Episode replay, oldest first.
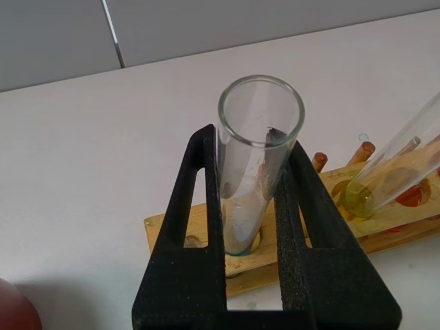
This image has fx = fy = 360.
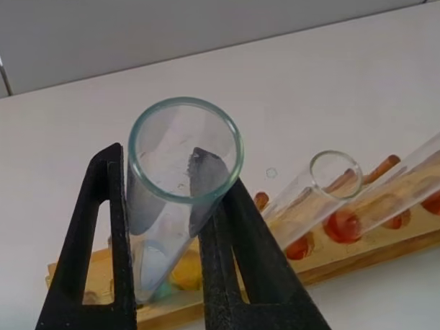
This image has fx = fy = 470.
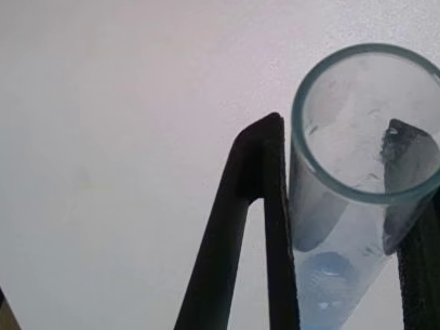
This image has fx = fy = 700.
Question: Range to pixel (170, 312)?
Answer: ~37 cm.

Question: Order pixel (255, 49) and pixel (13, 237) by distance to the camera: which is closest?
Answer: Pixel (255, 49).

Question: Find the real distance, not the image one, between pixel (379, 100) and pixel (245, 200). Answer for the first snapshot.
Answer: ~26 cm.

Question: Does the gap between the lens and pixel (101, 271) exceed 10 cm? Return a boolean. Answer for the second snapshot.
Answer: True

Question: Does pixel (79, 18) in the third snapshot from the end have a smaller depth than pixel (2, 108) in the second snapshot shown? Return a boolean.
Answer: True

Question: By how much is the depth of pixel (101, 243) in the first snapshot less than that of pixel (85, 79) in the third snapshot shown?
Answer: 12 cm.

